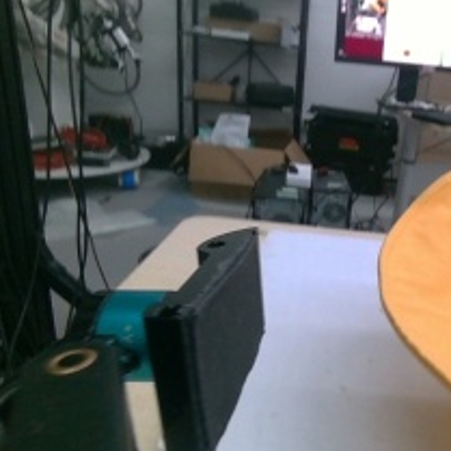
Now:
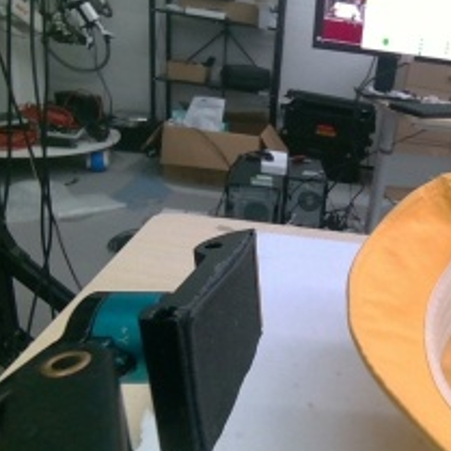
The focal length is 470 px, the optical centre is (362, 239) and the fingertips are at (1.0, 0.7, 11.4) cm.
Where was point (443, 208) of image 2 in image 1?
out of view
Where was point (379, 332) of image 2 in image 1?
[412, 307]
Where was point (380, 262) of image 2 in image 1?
[410, 244]
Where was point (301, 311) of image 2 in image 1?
[331, 302]
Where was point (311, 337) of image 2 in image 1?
[342, 326]
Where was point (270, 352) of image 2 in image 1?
[302, 340]
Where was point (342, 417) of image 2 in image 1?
[374, 400]
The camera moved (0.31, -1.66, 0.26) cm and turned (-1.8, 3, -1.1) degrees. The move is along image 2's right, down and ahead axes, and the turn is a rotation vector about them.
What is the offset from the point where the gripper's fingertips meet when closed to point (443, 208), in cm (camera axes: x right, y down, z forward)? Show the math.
In image 1: out of view, so can't triangulate
Depth by eye ~ 27.6 cm
Right of the camera = (x - centre x) * depth / focal length = (443 - 362) * 27.6 / 470 = 4.8 cm
Down from the camera = (y - centre y) * depth / focal length = (208 - 239) * 27.6 / 470 = -1.8 cm
Offset = (right, down, depth) - fingertips = (4.8, -1.8, 27.6) - (1.0, 0.7, 11.4) = (3.8, -2.5, 16.2) cm
Would closing now pinch that exact spot? no
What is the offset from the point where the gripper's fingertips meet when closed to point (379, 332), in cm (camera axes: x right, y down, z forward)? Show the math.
In image 1: (412, 307)
Lens distortion: small
Corrected for the turn = (412, 307) rotated by (1.8, -3, 1.1) degrees = (386, 292)
Parallax in y = 292 - 332 = -40 px
Pixels from centre = 292 - 239 = 53 px
Depth = (focal length * move down - pixels from centre * move ahead) / parallax = (470 * (-1.66) - 53 * 0.26) / (-40) = (-780.2 - 13.78) / (-40) = -793.98 / (-40) = 19.8 cm
Right of the camera = (x - centre x) * depth / focal length = (379 - 362) * 19.8 / 470 = 0.7 cm
Down from the camera = (y - centre y) * depth / focal length = (332 - 239) * 19.8 / 470 = 3.9 cm
Offset = (right, down, depth) - fingertips = (0.7, 3.9, 19.8) - (1.0, 0.7, 11.4) = (-0.3, 3.2, 8.4) cm
Would closing now pinch that exact spot? no
